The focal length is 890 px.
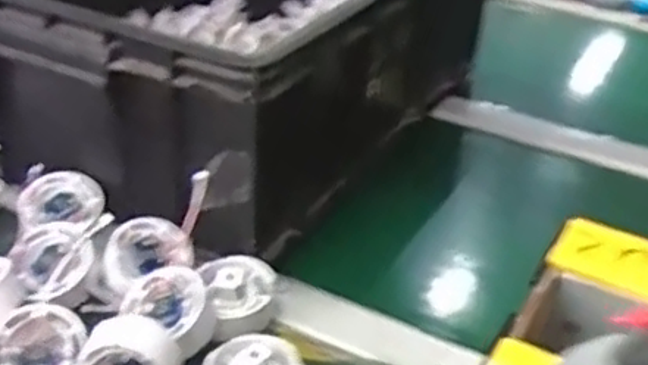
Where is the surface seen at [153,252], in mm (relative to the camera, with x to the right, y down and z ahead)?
(-116, 47, 604)

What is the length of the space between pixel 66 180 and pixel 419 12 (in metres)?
0.323

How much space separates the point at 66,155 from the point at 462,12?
1.372 ft

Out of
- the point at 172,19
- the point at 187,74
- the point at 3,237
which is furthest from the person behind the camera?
the point at 172,19

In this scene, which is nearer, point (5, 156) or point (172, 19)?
point (5, 156)

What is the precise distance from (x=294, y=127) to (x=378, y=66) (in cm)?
13.2

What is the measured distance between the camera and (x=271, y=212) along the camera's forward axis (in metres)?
0.643

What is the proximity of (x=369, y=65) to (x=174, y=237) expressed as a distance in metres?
0.213

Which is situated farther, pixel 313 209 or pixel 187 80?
pixel 313 209

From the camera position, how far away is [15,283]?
56.4cm

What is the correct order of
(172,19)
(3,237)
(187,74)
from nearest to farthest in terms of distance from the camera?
(187,74) < (3,237) < (172,19)

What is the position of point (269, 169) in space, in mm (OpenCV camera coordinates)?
(-37, -9, 607)

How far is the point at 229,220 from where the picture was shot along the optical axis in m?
0.621

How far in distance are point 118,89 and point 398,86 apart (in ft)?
0.969

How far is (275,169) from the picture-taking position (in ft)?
2.023

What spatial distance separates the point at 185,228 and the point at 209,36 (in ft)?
1.027

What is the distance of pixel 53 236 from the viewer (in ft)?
1.977

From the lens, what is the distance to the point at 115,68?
0.576 metres

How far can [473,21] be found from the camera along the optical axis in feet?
3.000

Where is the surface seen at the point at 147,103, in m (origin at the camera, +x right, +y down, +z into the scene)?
(-0.117, -0.052, 0.583)

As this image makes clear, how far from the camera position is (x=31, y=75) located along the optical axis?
61.3cm

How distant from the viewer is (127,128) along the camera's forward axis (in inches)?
24.01

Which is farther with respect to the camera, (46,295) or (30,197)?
(30,197)
